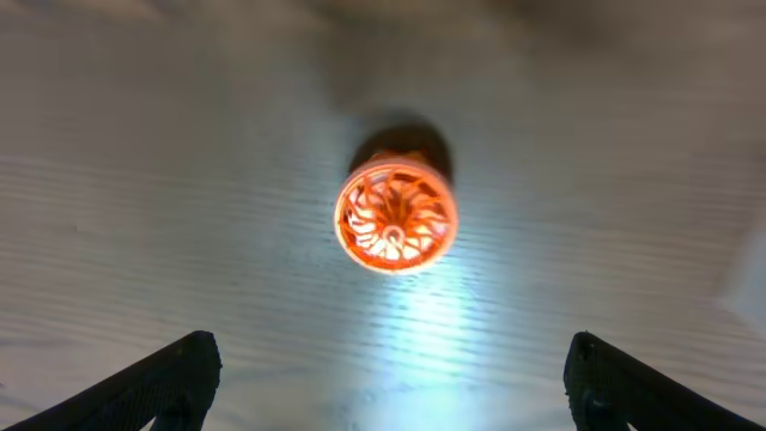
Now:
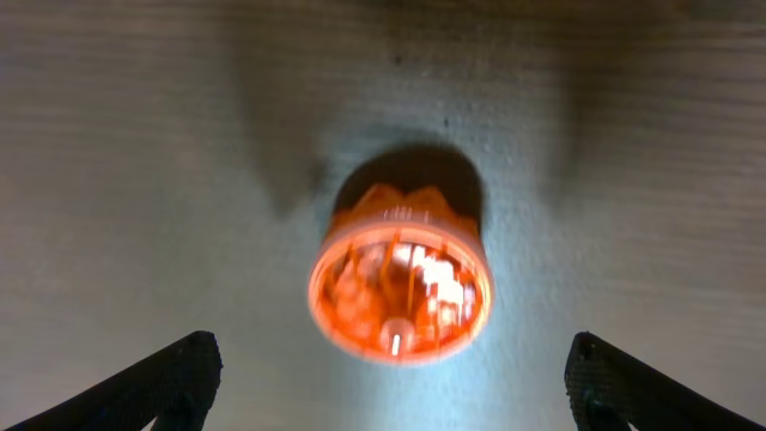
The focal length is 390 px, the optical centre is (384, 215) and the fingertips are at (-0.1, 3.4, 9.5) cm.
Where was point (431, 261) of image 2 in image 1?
[414, 191]
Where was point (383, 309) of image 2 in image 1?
[384, 222]
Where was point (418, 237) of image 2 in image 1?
[406, 174]
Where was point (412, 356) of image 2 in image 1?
[402, 262]
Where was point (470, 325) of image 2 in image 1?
[444, 239]
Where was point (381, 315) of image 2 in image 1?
[382, 227]
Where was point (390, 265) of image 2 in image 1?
[389, 193]
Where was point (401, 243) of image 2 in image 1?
[395, 179]
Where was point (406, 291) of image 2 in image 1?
[399, 210]
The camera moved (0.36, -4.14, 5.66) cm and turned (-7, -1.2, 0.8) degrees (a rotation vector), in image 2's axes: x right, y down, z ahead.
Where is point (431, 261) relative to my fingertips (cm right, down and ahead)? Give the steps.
Same point in image 1: (414, 191)
Lens distortion: small
Without the rotation = (414, 191) rotated by (7, 1.2, -0.8) degrees = (422, 142)
Parallax in y = 142 - 261 = -119 px
Pixels from centre = 142 - 215 = -73 px
Depth = (focal length * move down - pixels from centre * move ahead) / parallax = (390 * (-4.14) - (-73) * 5.66) / (-119) = (-1614.6 - (-413.18)) / (-119) = -1201.42 / (-119) = 10.1 cm
Right of the camera = (x - centre x) * depth / focal length = (431 - 384) * 10.1 / 390 = 1.2 cm
Down from the camera = (y - centre y) * depth / focal length = (261 - 215) * 10.1 / 390 = 1.2 cm
Offset = (right, down, depth) - fingertips = (1.2, 1.2, 10.1) - (-0.1, 3.4, 9.5) = (1.3, -2.2, 0.6) cm
If I closed now, would that point be between the fingertips? maybe
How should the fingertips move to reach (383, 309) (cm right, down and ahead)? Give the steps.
Same point in image 1: (384, 222)
Lens distortion: small
Without the rotation = (384, 222) rotated by (7, 1.2, -0.8) degrees = (392, 174)
Parallax in y = 174 - 309 = -135 px
Pixels from centre = 174 - 215 = -41 px
Depth = (focal length * move down - pixels from centre * move ahead) / parallax = (390 * (-4.14) - (-41) * 5.66) / (-135) = (-1614.6 - (-232.06)) / (-135) = -1382.54 / (-135) = 10.2 cm
Right of the camera = (x - centre x) * depth / focal length = (383 - 384) * 10.2 / 390 = 0.0 cm
Down from the camera = (y - centre y) * depth / focal length = (309 - 215) * 10.2 / 390 = 2.5 cm
Offset = (right, down, depth) - fingertips = (0.0, 2.5, 10.2) - (-0.1, 3.4, 9.5) = (0.1, -0.9, 0.7) cm
If I closed now, would that point be between the fingertips? maybe
